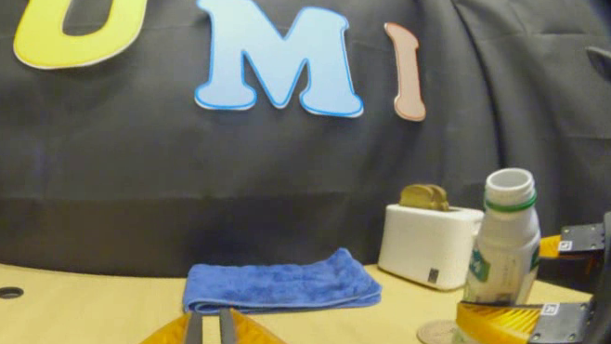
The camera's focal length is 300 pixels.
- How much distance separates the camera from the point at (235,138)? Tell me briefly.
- 58.0 centimeters, roughly.
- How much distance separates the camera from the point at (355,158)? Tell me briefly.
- 69.4 centimeters, roughly.
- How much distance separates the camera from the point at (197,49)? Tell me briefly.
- 55.9 centimeters, roughly.
